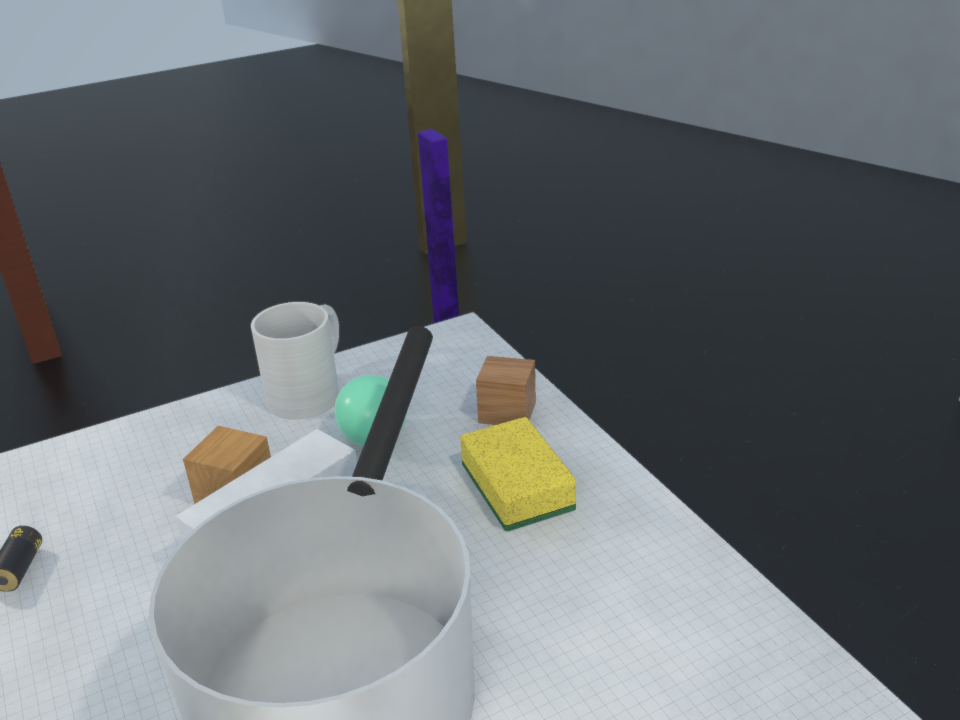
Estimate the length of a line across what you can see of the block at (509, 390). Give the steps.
Actual size ≈ 5.6 cm
Endpoints: (476, 390), (535, 390)
Size in pixels = 535 - 476 = 59 px
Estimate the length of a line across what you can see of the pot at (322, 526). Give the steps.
Actual size ≈ 17.8 cm
Endpoints: (190, 532), (453, 522)
Size in pixels = √((453 - 190)² + (532 - 522)²) = 263 px
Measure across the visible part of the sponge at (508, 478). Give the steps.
Actual size ≈ 7.2 cm
Endpoints: (482, 495), (552, 450)
Size in pixels = √((552 - 482)² + (495 - 450)²) = 83 px
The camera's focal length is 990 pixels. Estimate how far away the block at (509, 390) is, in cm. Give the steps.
Depth = focal length × actual size / size in pixels = 990 × 5.6 / 59 = 94.0 cm
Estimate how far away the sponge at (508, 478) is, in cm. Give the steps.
Depth = focal length × actual size / size in pixels = 990 × 7.2 / 83 = 85.9 cm
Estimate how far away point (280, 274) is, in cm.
293.4
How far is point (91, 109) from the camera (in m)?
4.40
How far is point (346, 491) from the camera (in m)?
0.71
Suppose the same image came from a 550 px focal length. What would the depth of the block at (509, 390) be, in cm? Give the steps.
Depth = focal length × actual size / size in pixels = 550 × 5.6 / 59 = 52.2 cm
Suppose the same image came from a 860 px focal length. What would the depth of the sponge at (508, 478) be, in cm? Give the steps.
Depth = focal length × actual size / size in pixels = 860 × 7.2 / 83 = 74.6 cm
